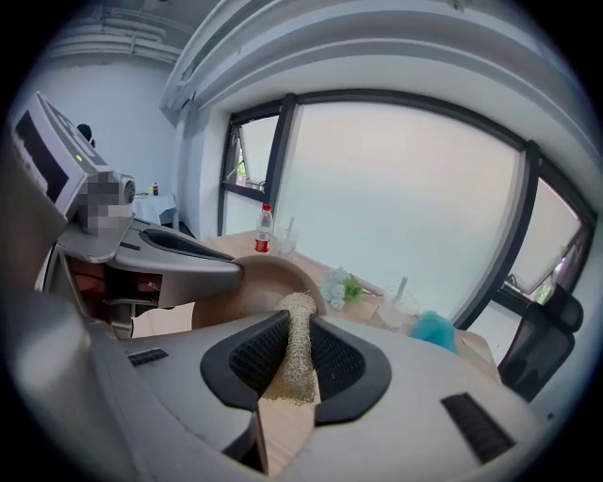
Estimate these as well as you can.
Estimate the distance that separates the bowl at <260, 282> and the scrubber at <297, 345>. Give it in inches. 2.5
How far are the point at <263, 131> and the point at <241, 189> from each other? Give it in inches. 24.7
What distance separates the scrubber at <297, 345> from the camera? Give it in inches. 3.8
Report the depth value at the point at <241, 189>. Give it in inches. 53.0
